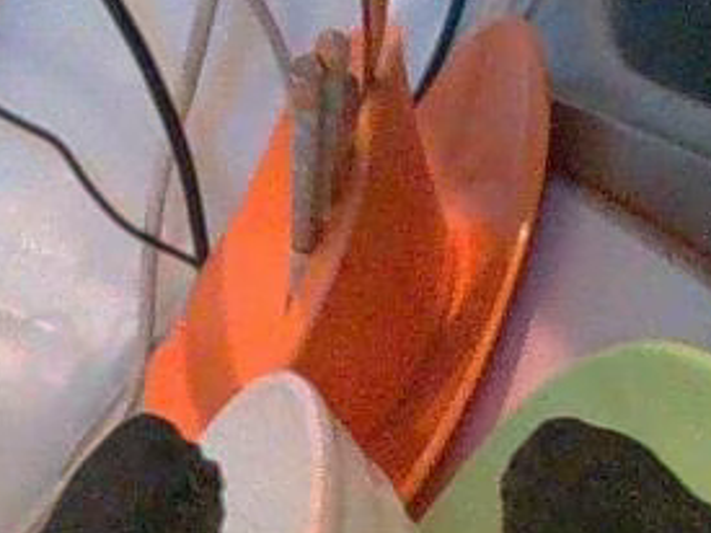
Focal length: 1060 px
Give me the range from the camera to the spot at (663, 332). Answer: 8.8 inches.
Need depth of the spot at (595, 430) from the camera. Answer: 3.7 inches.
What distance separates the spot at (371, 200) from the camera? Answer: 10.8 inches.
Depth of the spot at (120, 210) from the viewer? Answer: 19.2 inches.
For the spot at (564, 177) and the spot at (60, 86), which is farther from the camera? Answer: The spot at (60, 86).
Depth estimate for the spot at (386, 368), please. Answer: 12.1 inches.
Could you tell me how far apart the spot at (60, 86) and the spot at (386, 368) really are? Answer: 9.6 inches.
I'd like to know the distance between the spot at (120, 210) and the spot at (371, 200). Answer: 9.6 inches.
